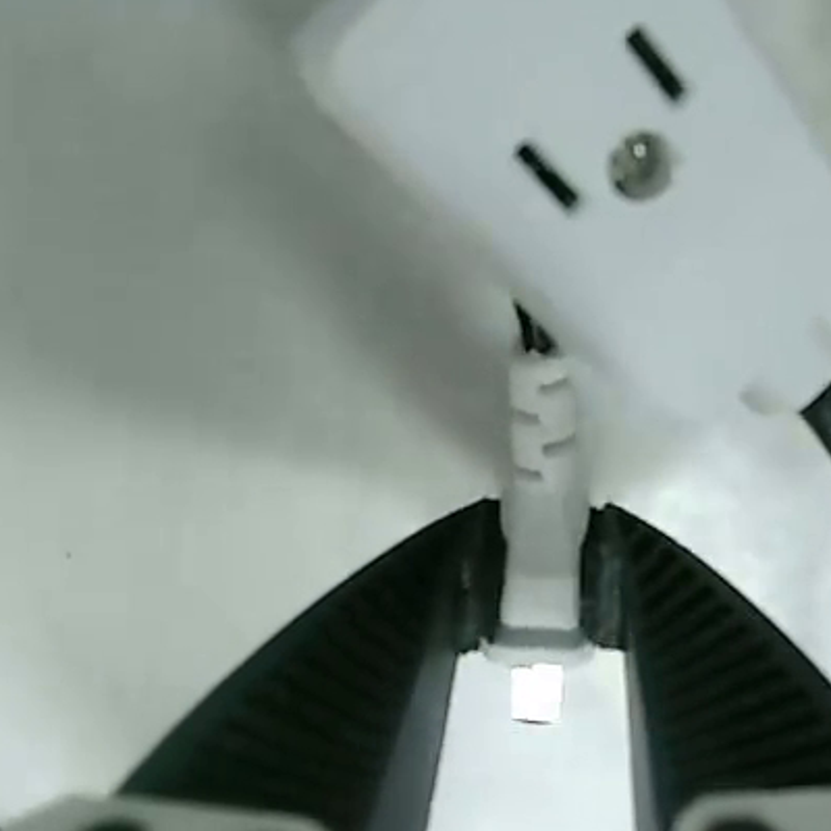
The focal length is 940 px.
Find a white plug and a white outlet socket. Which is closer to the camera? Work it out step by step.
White plug: pixel (537, 410), depth ≈ 10.9 cm
White outlet socket: pixel (591, 158), depth ≈ 7.5 cm
Comparison: 7.5 < 10.9
Closer: white outlet socket
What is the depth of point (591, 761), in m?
0.163
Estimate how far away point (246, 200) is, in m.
0.108
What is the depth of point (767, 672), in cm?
9.5
